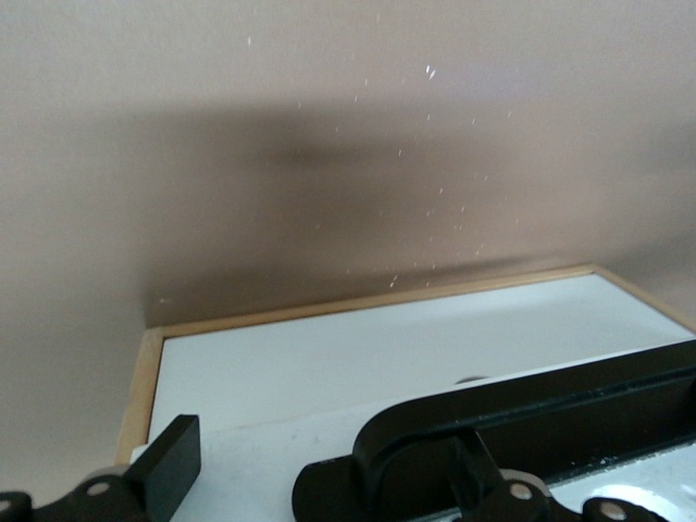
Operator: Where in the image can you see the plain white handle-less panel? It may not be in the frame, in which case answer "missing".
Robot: (380, 349)
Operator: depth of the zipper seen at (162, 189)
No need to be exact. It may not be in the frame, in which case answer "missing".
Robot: missing
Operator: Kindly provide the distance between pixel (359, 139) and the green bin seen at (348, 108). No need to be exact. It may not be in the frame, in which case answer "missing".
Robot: missing
